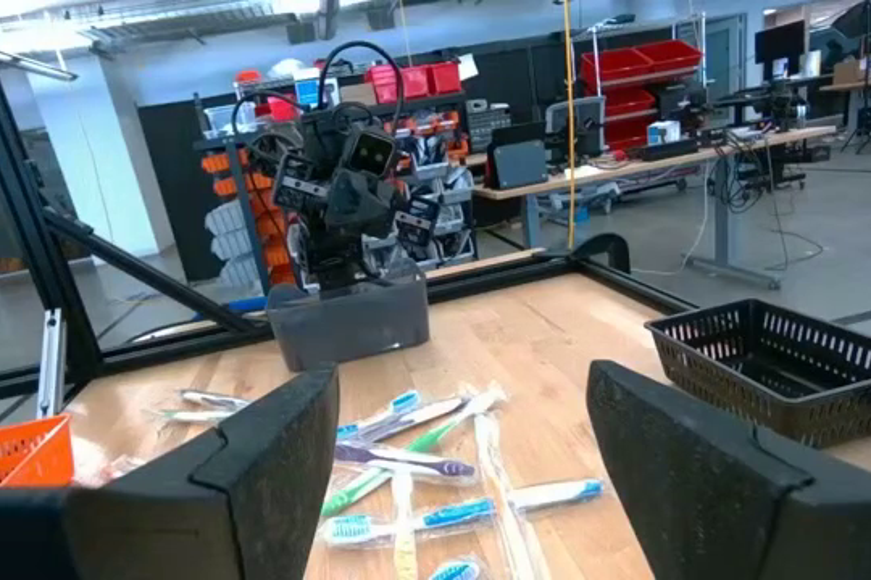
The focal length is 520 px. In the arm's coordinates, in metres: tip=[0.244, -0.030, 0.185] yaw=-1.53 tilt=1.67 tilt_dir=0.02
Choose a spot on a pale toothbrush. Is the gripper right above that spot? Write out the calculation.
Pale toothbrush: at (568, 492)
Spot straight below the gripper: below the image
Error right in the image ≈ 0.061 m
Error up in the image ≈ 0.196 m
Image right, in the arm's axes = (cos(yaw), sin(yaw)) = (cos(-1.53), sin(-1.53)) = (0.041, -0.999)
Image up, in the arm's axes = (-sin(yaw), cos(yaw)) = (0.999, 0.041)
Move = error right * image right + error up * image up = 0.061 * (0.041, -0.999) + 0.196 * (0.999, 0.041) = (0.198, -0.053) m
Goal = tip + move = (0.244, -0.030) + (0.198, -0.053) = (0.442, -0.083) m
Length of the move = sqrt(0.198^2 + (-0.053)^2) = 0.205 m
Lined up (within 0.02 m)? 0.205 >= 0.02, so no
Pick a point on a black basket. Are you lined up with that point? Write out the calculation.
Black basket: at (813, 379)
Spot straight below the gripper: below the image
Error right in the image ≈ 0.278 m
Error up in the image ≈ 0.273 m
Image right, in the arm's axes = (cos(yaw), sin(yaw)) = (cos(-1.53), sin(-1.53)) = (0.041, -0.999)
Image up, in the arm's axes = (-sin(yaw), cos(yaw)) = (0.999, 0.041)
Move = error right * image right + error up * image up = 0.278 * (0.041, -0.999) + 0.273 * (0.999, 0.041) = (0.284, -0.267) m
Goal = tip + move = (0.244, -0.030) + (0.284, -0.267) = (0.528, -0.297) m
Length of the move = sqrt(0.284^2 + (-0.267)^2) = 0.390 m
Lined up (within 0.02 m)? 0.390 >= 0.02, so no
